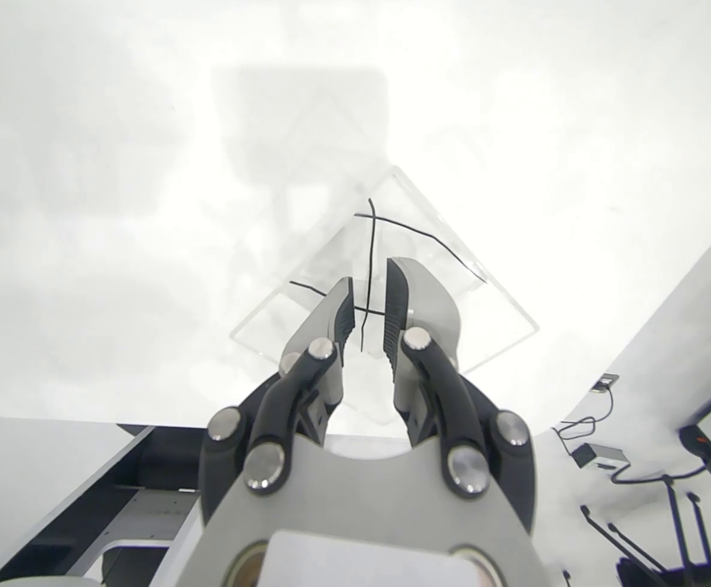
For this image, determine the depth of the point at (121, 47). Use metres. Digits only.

0.095

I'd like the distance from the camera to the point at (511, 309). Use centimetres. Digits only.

16.0

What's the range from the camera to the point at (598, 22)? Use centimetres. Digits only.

8.8

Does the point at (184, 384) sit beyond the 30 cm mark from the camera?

no

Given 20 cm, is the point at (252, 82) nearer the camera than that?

yes

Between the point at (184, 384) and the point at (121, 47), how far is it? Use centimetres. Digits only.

18.2

